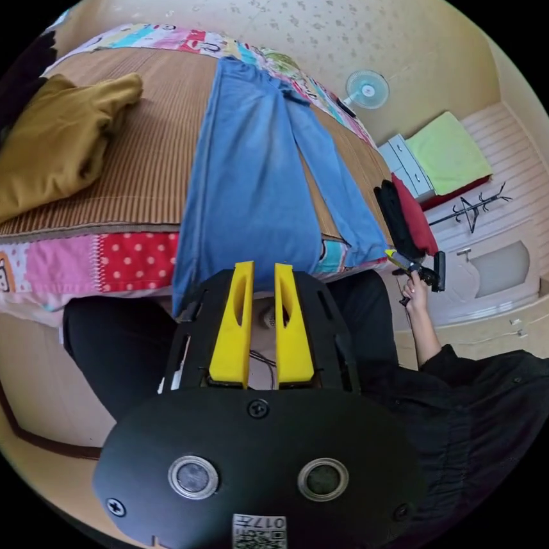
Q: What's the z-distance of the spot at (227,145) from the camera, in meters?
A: 0.318
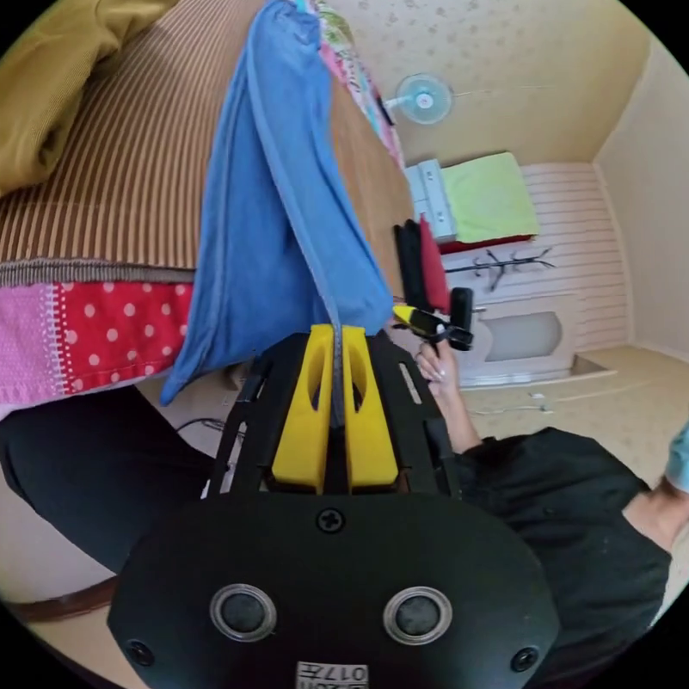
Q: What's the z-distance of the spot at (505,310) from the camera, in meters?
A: 2.459
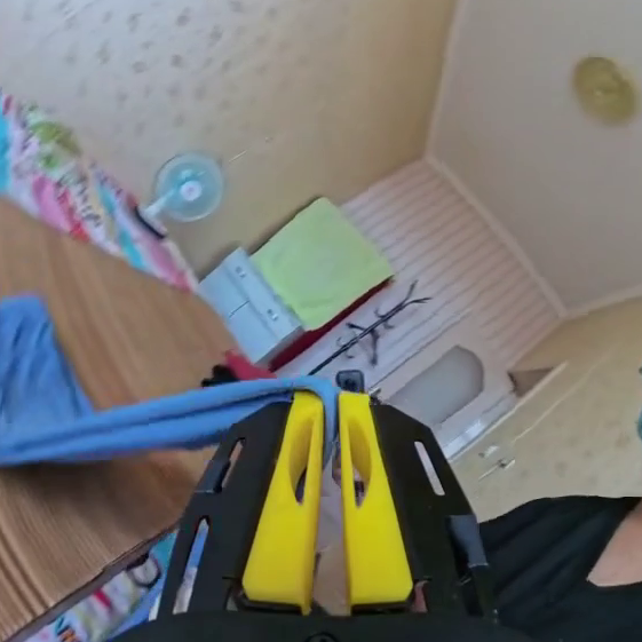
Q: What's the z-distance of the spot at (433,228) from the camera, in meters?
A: 3.222
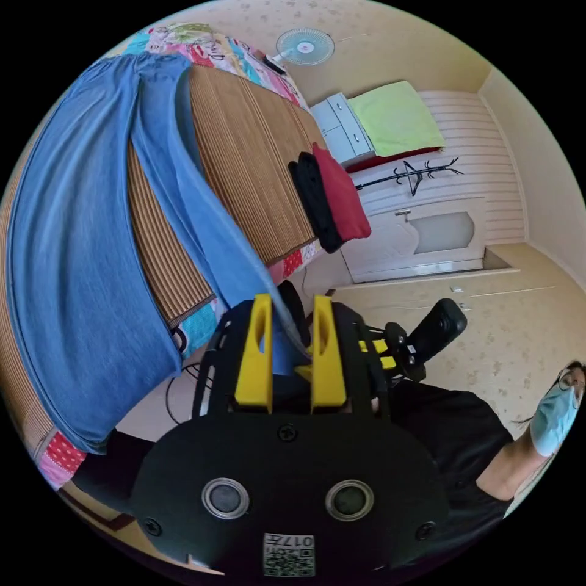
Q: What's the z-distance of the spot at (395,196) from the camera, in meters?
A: 1.916
